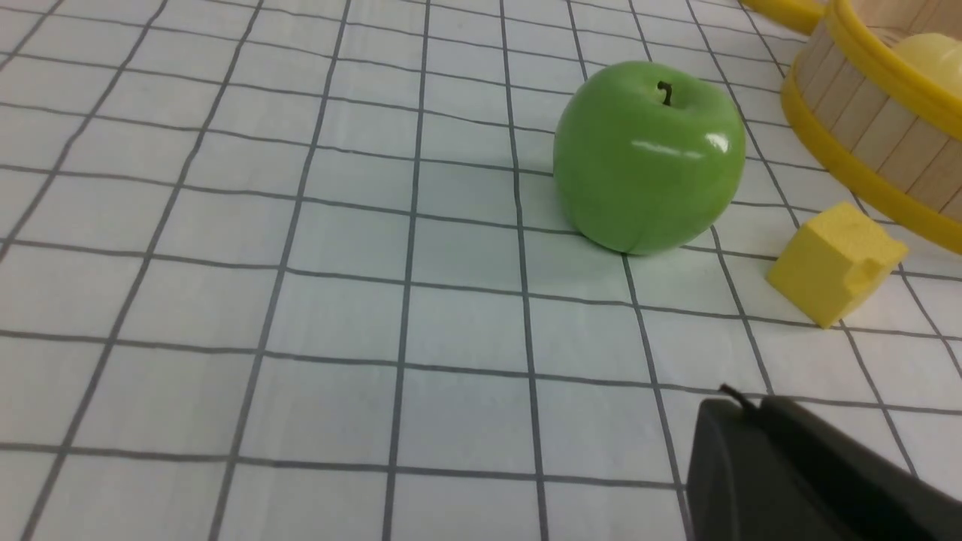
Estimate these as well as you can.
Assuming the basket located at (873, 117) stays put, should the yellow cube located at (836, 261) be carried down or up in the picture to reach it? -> Up.
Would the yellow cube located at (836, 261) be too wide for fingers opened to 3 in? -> No.
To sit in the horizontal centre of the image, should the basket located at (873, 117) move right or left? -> Left.
